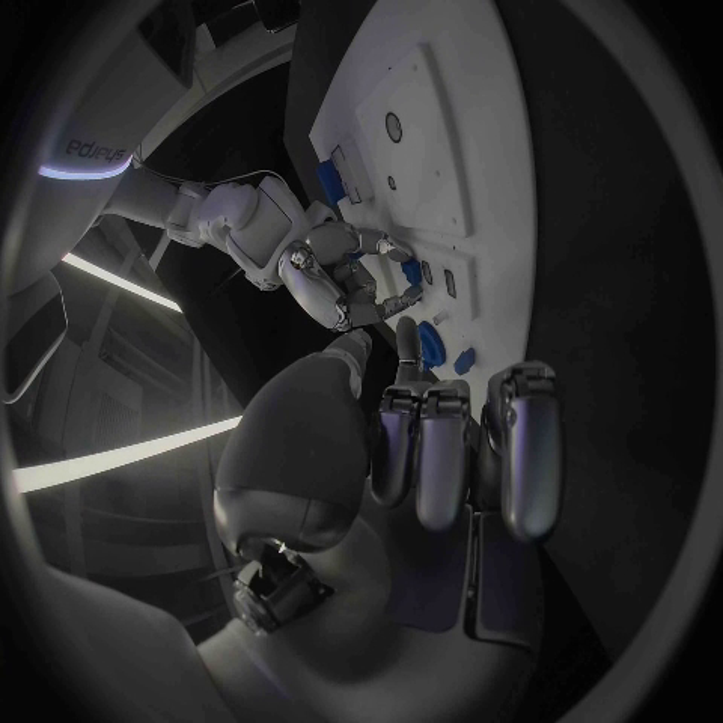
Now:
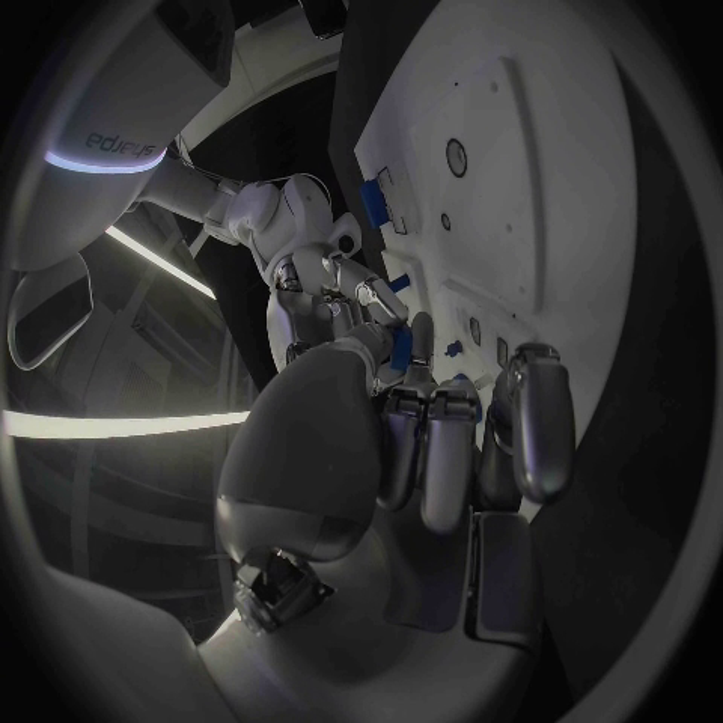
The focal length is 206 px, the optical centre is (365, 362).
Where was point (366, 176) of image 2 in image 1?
[321, 158]
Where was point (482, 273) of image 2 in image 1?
[424, 217]
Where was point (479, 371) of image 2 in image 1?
[436, 310]
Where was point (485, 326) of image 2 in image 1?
[433, 264]
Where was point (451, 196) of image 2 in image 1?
[393, 160]
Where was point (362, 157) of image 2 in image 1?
[316, 141]
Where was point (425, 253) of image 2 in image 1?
[378, 217]
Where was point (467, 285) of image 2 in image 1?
[415, 234]
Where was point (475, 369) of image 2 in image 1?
[432, 310]
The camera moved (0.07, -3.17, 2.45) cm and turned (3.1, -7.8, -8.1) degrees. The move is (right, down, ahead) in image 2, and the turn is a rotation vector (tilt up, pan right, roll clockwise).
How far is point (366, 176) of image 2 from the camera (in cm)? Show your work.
Same point in image 1: (321, 158)
Lens distortion: too large to triangulate
Estimated depth ≈ 30.1 cm
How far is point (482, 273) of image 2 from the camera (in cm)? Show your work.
Same point in image 1: (424, 217)
Lens distortion: too large to triangulate
Estimated depth ≈ 13.4 cm
